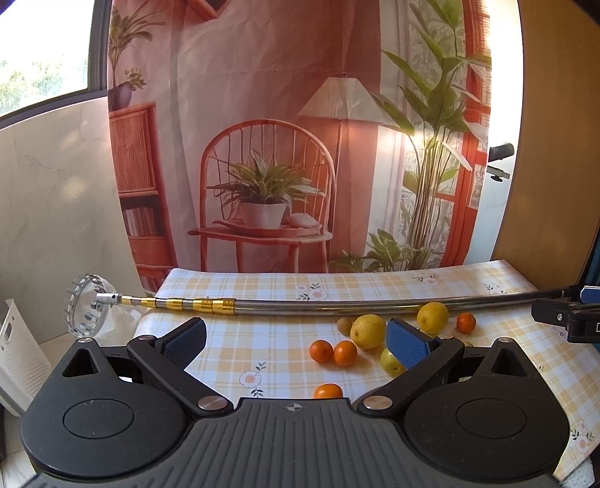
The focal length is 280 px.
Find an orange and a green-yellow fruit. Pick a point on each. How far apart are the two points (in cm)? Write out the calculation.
Orange: at (344, 353), depth: about 38.6 cm
Green-yellow fruit: at (367, 332), depth: about 40.0 cm
Difference in the image plane: about 4.5 cm
Depth difference = 40.0 - 38.6 = 1.4 cm
Straight-line distance = sqrt(difference in the image plane^2 + depth difference^2) = sqrt(4.5^2 + 1.4^2) = 4.7 cm
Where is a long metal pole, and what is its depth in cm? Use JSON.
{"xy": [205, 305], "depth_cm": 48.4}
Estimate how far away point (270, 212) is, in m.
0.853
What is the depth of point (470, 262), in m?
0.892
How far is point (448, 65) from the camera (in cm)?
58.8
